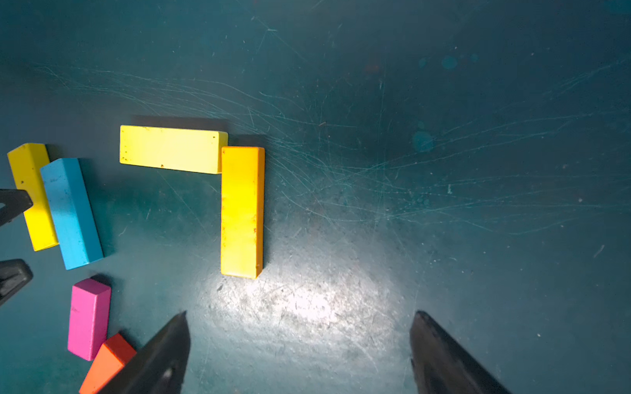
Is the spot at pixel <217, 284> in excess of 10 centimetres from the lens? True or false?
true
What distance separates the spot at pixel <193, 107> from the camera?
approximately 20 centimetres
What's the camera depth reading for the spot at pixel <379, 186>?
approximately 18 centimetres
Which is the far one, the spot at pixel <283, 103> or the spot at pixel <74, 115>?
the spot at pixel <74, 115>
The spot at pixel <168, 382> is how far from the camera?
approximately 8 centimetres
Need depth of the spot at pixel <384, 17> from the camera.
approximately 17 centimetres
Distance between the spot at pixel <193, 107> and the spot at pixel <379, 186> please
approximately 15 centimetres
Not the pixel distance, the real one: how far is the spot at pixel <168, 382> from the spot at pixel <283, 103>?
approximately 16 centimetres
